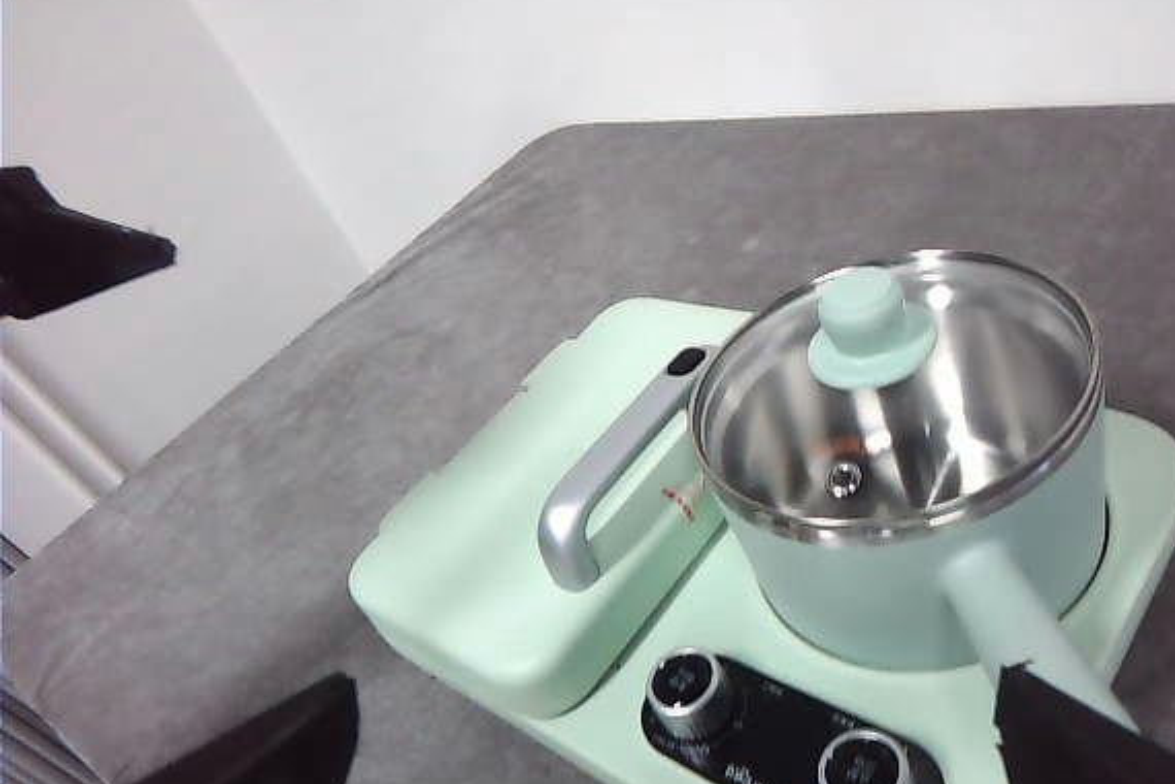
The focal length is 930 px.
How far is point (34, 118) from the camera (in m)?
1.285
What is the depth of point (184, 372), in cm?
151.6
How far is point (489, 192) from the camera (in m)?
1.035
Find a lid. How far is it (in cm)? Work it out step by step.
Position in the image: (910, 388)
Opposite edges: (698, 445), (1096, 346)
Size in pixels = √((1096 − 698)² + (445 − 346)²) = 410 px
True size ≈ 15.4 cm
Depth = focal length × true size ÷ size in pixels = 930 × 15.4 ÷ 410 = 34.9 cm
